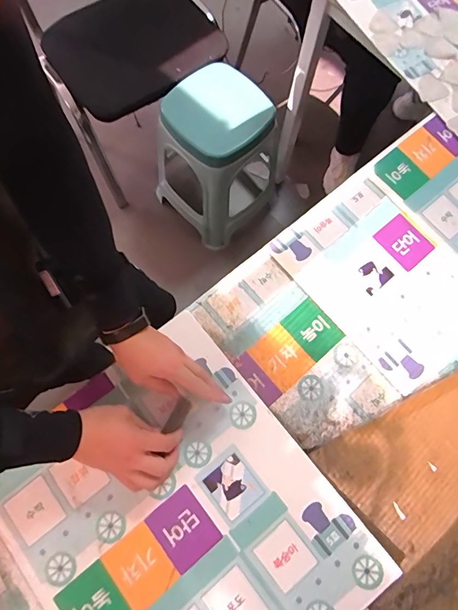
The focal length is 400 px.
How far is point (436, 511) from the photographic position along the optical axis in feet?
1.792

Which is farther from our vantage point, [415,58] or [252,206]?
[252,206]

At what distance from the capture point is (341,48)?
128.7 centimetres

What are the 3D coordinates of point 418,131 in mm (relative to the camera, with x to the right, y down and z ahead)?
(356, -326, 747)

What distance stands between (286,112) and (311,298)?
0.859 m

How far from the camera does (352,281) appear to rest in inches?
25.76

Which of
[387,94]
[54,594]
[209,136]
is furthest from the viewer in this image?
[387,94]

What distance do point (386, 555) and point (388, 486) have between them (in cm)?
8.3

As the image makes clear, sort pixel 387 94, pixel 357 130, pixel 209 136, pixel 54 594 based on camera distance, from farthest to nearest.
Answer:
pixel 357 130
pixel 387 94
pixel 209 136
pixel 54 594

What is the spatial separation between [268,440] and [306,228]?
35.0 cm

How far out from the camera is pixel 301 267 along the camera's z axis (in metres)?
0.655

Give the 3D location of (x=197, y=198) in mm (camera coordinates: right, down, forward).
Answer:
(-116, -389, 1446)

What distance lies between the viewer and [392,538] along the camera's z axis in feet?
1.750

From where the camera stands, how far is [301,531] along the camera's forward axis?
532 mm

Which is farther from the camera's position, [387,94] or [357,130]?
[357,130]

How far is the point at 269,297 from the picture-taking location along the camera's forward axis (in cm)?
63.8

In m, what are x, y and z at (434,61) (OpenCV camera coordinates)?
(0.421, -0.498, 0.813)

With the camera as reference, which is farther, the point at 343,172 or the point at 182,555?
the point at 343,172

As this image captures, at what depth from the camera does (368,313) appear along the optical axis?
634 mm

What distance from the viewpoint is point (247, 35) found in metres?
1.547

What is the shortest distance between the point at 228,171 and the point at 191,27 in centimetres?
51.4

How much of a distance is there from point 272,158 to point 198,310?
0.962 meters

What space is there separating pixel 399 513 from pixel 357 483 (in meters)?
0.067
